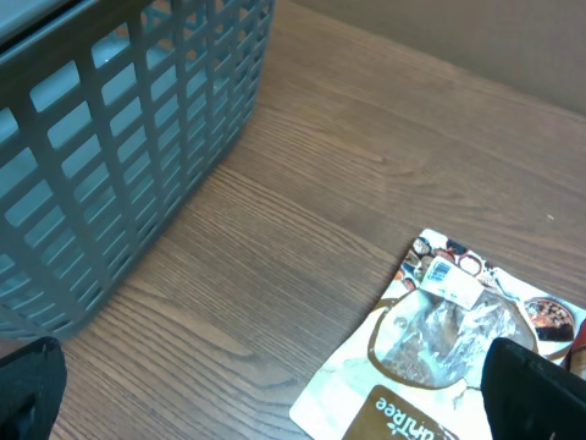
Along the optical axis, the point at [415, 157] is offset behind the point at [302, 337] by 0.15 m.
Looking through the camera, the point at [250, 36] is about 0.34 m away.
Measured from the camera, the point at [144, 165] is 0.31 m away.
